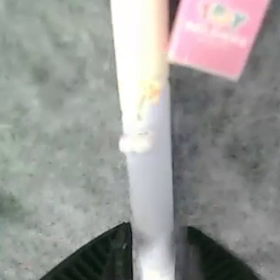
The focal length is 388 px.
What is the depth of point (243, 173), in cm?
11.6
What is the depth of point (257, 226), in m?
0.13
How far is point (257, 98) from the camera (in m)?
0.10
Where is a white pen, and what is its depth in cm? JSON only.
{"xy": [142, 98], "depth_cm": 9.6}
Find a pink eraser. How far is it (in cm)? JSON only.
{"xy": [225, 7], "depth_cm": 7.8}
